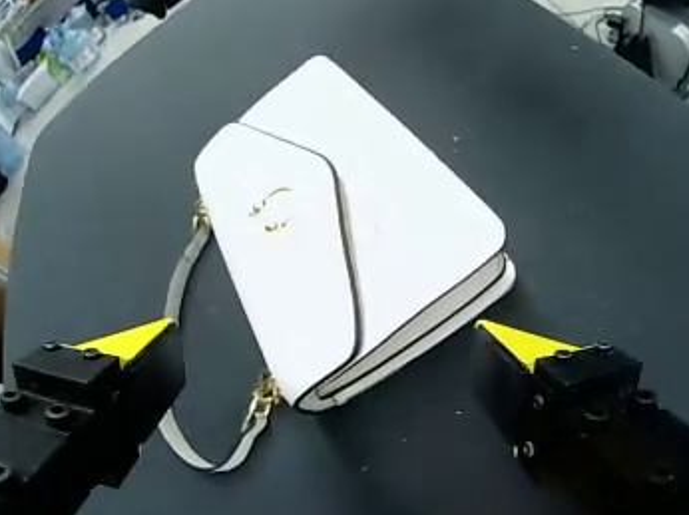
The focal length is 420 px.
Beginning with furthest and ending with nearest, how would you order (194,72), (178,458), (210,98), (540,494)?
(194,72) → (210,98) → (178,458) → (540,494)

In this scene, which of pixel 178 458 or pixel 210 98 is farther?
pixel 210 98

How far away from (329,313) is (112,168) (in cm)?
38.4

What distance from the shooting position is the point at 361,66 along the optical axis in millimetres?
344

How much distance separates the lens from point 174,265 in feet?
1.086

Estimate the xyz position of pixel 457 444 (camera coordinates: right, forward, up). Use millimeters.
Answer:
(58, 201, -100)

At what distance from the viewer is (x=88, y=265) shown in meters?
0.381

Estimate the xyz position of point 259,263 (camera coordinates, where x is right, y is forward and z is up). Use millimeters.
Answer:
(-46, 229, -4)

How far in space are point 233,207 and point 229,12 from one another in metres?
0.400

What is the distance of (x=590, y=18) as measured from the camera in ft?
3.812

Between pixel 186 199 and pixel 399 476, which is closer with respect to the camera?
pixel 399 476

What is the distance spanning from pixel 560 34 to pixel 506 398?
12.16 inches

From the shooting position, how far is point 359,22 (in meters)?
0.375

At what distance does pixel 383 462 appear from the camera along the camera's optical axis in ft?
0.693

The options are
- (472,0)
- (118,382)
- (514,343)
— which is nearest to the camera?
(118,382)

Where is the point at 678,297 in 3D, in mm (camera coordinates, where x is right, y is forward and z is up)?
(183, 179, -32)

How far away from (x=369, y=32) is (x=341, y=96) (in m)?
0.158

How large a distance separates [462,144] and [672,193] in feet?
0.486

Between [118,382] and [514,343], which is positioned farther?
[514,343]

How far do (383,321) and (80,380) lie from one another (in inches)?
5.42

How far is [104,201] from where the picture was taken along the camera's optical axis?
1.367 ft

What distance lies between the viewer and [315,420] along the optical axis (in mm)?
235

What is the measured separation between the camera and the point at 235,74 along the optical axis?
16.48 inches
